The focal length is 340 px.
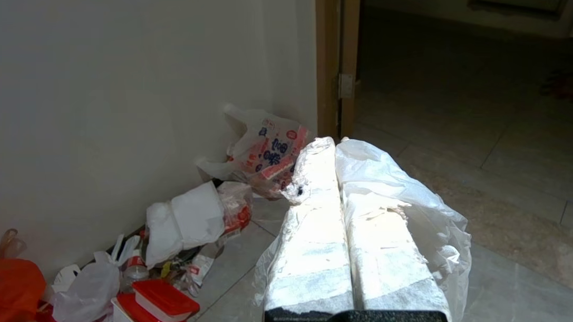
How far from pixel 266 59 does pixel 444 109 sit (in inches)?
37.45

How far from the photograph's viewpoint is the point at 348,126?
142.4 centimetres

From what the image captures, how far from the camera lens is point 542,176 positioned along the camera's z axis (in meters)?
1.221

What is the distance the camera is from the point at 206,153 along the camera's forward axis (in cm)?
119.8

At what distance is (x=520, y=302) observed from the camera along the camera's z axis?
854mm

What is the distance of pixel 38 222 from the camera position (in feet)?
2.860

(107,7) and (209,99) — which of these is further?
(209,99)

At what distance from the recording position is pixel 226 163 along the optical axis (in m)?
1.165

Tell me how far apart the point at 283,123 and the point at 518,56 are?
178.3 centimetres

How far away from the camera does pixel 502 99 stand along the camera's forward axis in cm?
168.8

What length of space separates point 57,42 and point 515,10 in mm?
2564

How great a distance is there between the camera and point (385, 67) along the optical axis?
81.54 inches

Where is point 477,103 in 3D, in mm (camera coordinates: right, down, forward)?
(967, -292, 1673)

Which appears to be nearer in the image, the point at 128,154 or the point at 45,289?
the point at 45,289

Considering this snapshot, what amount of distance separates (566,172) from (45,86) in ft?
5.508

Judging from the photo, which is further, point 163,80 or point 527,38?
point 527,38

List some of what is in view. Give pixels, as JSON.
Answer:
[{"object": "trash bag", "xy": [431, 214]}]

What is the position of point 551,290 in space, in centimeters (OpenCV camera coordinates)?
(72.1, 35.4, 87.0)
